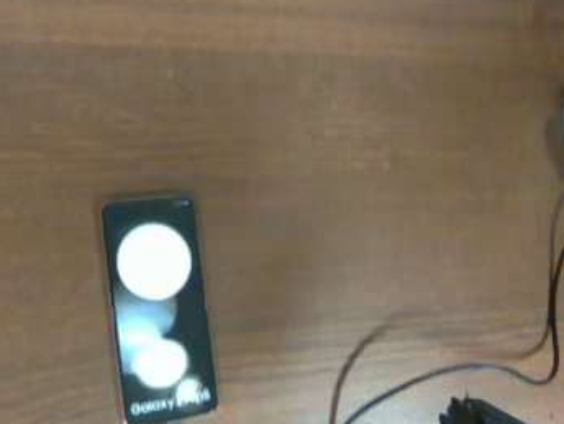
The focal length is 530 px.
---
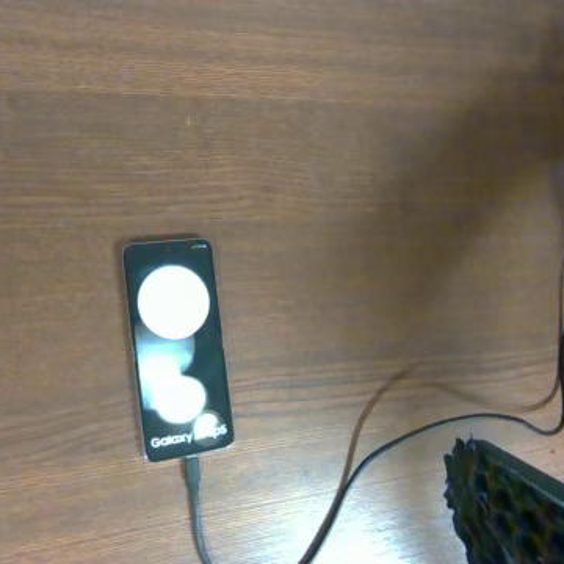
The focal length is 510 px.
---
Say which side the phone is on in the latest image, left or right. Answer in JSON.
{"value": "left"}
